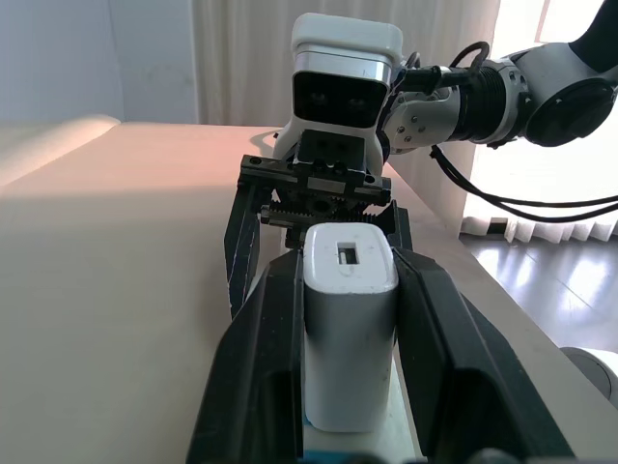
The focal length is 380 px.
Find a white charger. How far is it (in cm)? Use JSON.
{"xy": [348, 337], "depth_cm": 8.9}
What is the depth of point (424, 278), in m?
0.080
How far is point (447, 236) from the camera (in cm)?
31.1
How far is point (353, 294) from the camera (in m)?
0.084
